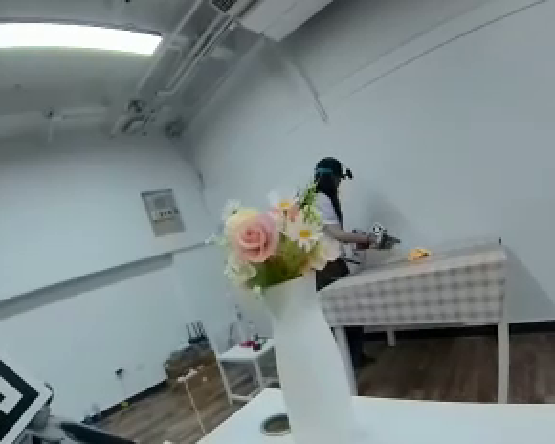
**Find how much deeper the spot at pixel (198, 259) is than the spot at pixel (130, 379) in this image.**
around 113 cm

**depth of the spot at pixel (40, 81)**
around 213 cm

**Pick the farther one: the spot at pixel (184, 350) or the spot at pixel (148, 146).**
the spot at pixel (148, 146)

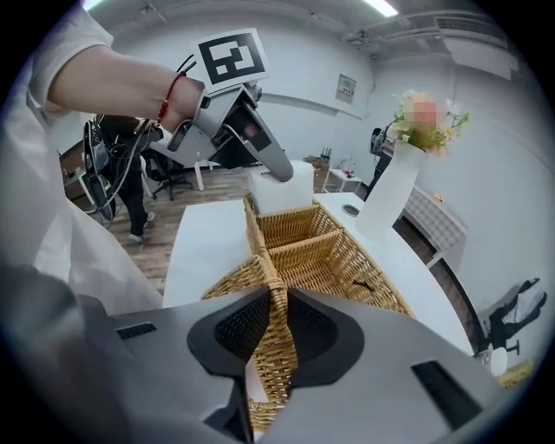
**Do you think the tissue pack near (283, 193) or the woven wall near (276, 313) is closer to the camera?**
the woven wall

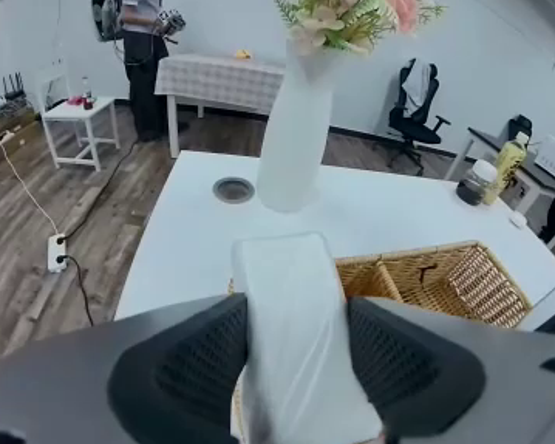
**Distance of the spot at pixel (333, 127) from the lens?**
around 264 cm

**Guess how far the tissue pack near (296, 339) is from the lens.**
around 10 cm

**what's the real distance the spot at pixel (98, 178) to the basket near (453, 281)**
around 192 cm

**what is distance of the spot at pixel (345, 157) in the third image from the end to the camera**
around 281 cm

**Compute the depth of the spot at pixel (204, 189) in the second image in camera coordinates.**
around 191 cm

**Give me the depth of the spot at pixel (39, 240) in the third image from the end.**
around 211 cm

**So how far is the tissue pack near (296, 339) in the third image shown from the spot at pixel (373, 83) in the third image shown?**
around 291 cm

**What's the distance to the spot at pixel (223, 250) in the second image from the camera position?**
around 24 cm

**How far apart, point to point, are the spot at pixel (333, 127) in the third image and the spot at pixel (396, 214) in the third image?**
around 255 cm

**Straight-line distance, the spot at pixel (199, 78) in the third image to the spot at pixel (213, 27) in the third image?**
around 114 cm

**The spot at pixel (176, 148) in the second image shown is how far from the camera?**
around 11 cm

